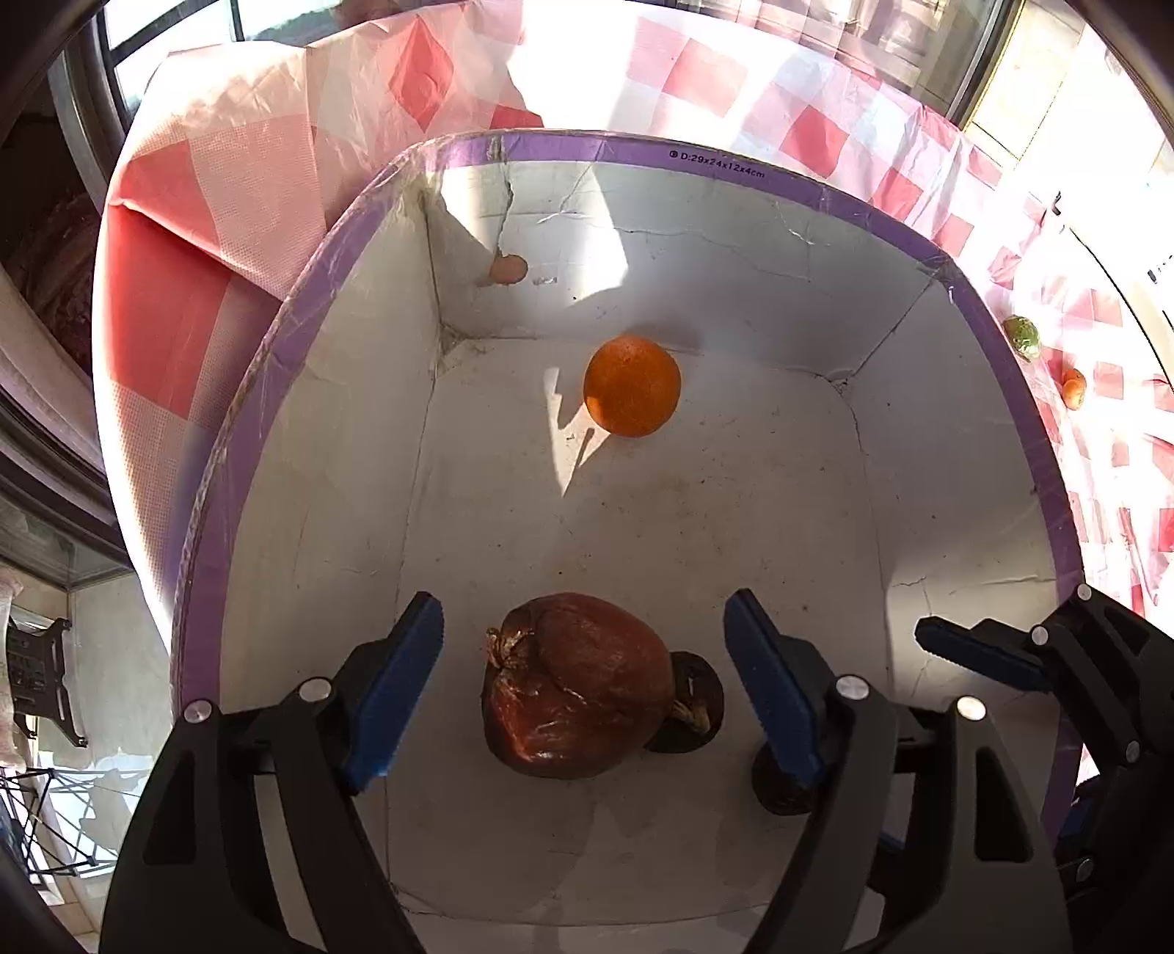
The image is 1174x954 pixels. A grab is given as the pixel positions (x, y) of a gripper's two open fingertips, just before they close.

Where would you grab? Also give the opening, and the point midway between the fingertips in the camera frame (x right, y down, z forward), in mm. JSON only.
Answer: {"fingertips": [[494, 786], [651, 597]], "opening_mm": 89, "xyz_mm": [-4, 72, 143]}

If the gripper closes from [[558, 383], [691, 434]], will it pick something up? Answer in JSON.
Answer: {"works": true}

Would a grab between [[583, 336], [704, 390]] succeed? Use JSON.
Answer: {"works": false, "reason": "slips"}

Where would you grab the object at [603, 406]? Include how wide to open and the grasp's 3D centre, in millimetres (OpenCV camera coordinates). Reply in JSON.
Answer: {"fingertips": [[559, 401], [692, 403]], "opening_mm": 65, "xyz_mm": [21, -39, 214]}

